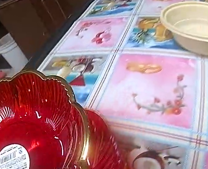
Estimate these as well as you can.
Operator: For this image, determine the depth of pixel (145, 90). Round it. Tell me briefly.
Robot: 11 in from the camera.
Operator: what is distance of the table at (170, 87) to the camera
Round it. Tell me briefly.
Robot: The table at (170, 87) sits about 10 in away.
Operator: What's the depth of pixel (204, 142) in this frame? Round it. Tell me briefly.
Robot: Depth: 8 in.
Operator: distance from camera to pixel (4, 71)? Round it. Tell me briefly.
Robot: The depth is 85 in.
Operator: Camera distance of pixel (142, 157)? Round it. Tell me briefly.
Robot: The depth is 8 in.
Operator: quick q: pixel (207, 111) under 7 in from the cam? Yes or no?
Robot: No.
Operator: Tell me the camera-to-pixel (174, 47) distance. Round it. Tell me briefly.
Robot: It's 13 in away.
